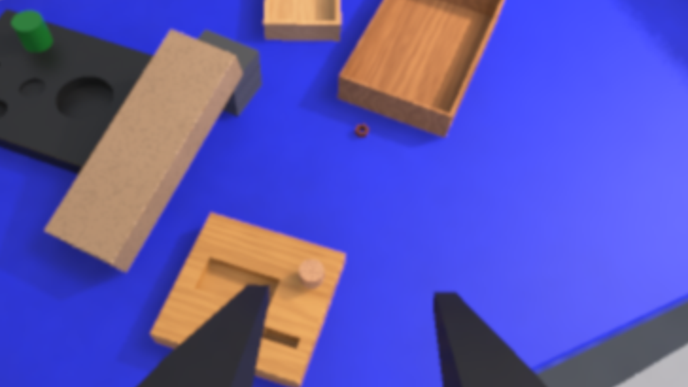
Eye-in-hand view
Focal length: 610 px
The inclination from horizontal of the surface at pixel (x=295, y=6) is 0°.
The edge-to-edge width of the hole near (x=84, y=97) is 4.3 cm.
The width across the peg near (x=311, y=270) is 1.6 cm.
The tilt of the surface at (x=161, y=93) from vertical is 76°.
